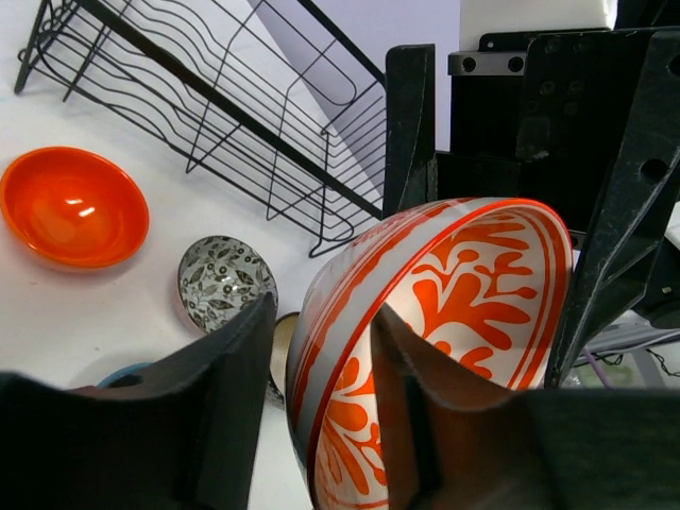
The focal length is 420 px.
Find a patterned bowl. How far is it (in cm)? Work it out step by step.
Location: (223, 275)
Opposite edges: (180, 296), (264, 261)
Size in the image = sqrt((264 - 180)**2 + (296 - 261)**2) = 91 px
True size ~ 9.6 cm
Distance = focal length * true size / size in the image = 420 * 9.6 / 91 = 44.3 cm
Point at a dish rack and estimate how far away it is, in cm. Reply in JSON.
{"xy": [249, 95], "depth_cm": 64.6}
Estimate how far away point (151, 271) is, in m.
0.427
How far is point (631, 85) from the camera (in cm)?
14.5
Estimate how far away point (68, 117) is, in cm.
42.6
